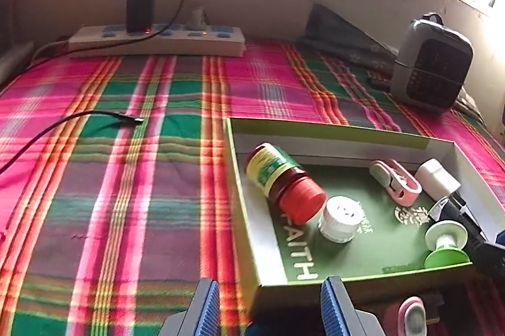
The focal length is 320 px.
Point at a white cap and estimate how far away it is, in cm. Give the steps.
Location: (341, 218)
Edge pixels: (330, 240), (350, 198)
Apparent size = √((350 - 330)² + (240 - 198)²) = 47 px
Real size ≈ 3.2 cm
Distance = focal length · real size / apparent size = 320 · 3.2 / 47 = 21.8 cm
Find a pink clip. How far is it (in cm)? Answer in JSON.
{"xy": [402, 187], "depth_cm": 25.0}
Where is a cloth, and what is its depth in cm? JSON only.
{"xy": [70, 260], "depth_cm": 16.7}
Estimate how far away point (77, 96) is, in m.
0.287
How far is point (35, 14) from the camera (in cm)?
36.8
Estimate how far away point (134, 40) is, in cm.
36.7
